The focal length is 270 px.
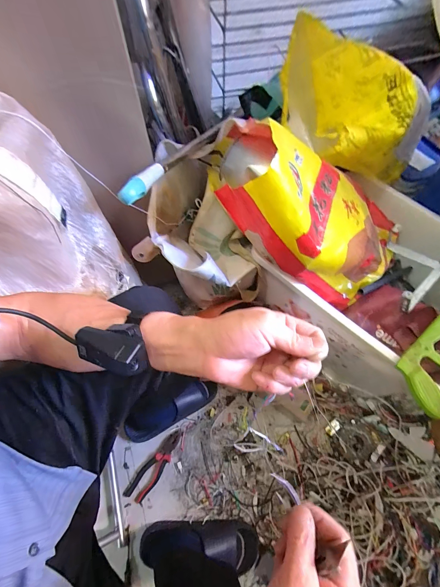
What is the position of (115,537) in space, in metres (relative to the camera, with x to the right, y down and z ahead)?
(-0.250, 0.591, 0.552)

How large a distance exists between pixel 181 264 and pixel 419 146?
3.053 ft

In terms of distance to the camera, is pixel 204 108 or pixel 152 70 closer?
pixel 152 70

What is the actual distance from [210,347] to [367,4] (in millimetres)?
1383

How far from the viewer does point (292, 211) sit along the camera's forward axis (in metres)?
0.43

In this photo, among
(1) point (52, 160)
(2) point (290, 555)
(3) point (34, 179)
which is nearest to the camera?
(2) point (290, 555)

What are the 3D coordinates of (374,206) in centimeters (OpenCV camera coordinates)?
(37.4, -19.6, 67.3)

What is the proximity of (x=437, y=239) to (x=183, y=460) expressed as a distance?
0.83 m

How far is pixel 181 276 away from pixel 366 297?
0.47m

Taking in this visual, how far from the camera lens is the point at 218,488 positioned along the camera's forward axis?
620 millimetres

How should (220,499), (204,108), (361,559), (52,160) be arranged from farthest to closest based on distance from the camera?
(204,108) > (220,499) > (361,559) > (52,160)

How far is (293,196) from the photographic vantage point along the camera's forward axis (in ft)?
1.36

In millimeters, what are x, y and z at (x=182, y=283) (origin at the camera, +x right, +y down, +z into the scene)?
(-97, -14, 720)

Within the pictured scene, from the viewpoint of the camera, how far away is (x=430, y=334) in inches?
19.56

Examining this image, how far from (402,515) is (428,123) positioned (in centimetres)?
130.5

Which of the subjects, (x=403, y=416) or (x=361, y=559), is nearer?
(x=361, y=559)

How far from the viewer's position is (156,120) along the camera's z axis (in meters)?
0.66

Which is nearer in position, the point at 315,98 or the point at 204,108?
the point at 315,98

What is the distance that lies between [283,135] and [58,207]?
13.62 inches

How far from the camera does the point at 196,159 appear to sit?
0.63 meters

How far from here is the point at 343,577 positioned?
18.3 centimetres

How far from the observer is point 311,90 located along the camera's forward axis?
1.965ft

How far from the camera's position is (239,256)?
2.184 ft
